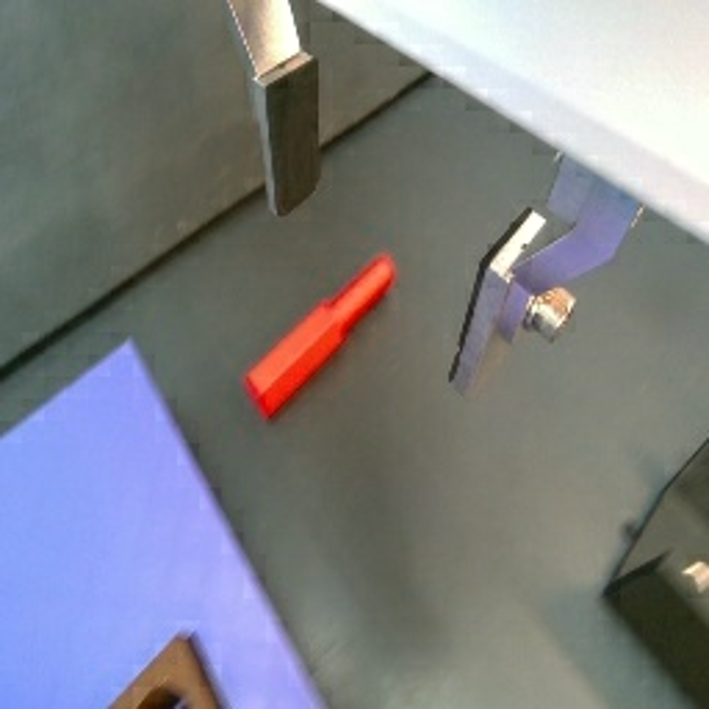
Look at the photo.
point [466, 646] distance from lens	0.191 m
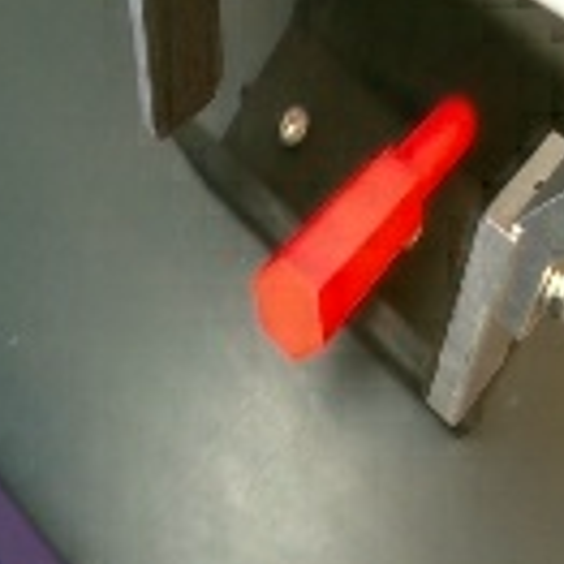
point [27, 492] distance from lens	0.256 m
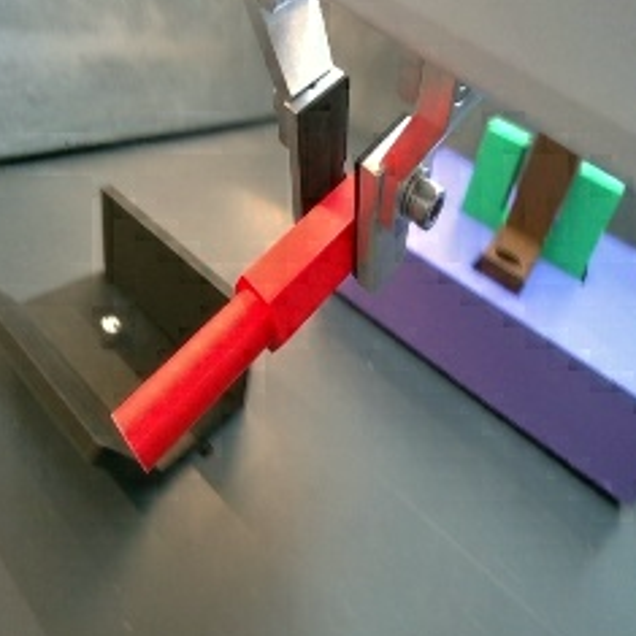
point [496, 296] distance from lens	0.263 m
